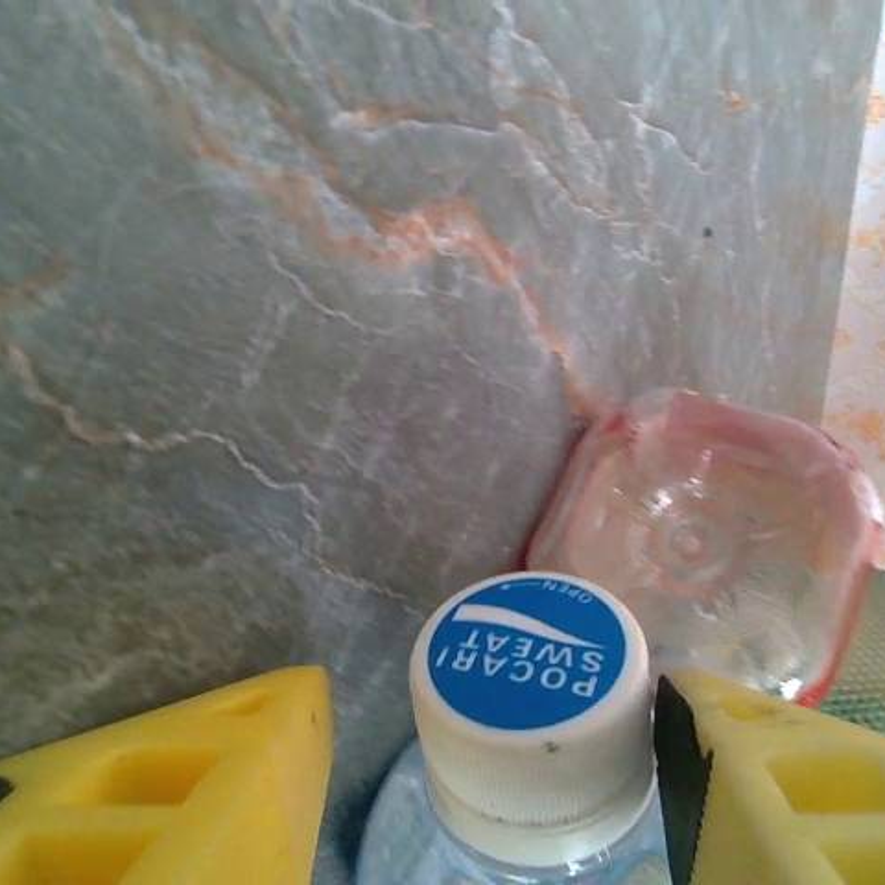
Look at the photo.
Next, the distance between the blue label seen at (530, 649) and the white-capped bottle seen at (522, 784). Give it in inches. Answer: around 0.6 in
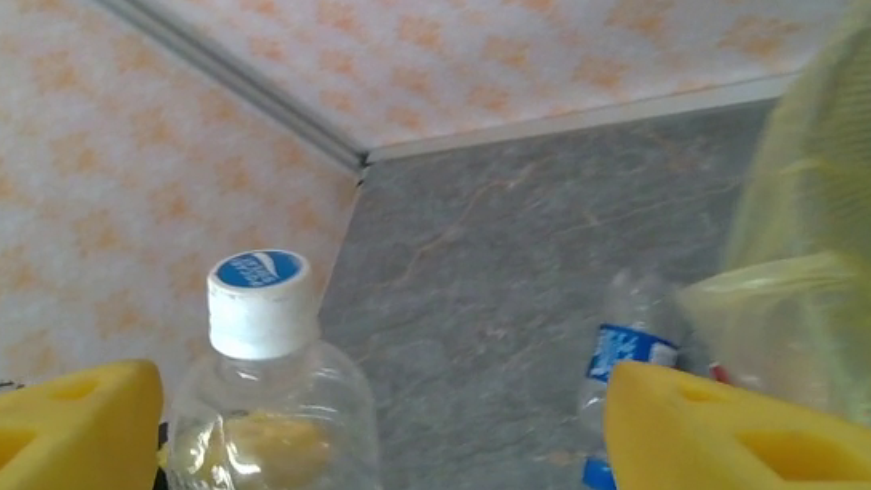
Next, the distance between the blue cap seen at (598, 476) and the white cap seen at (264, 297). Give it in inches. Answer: around 14.8 in
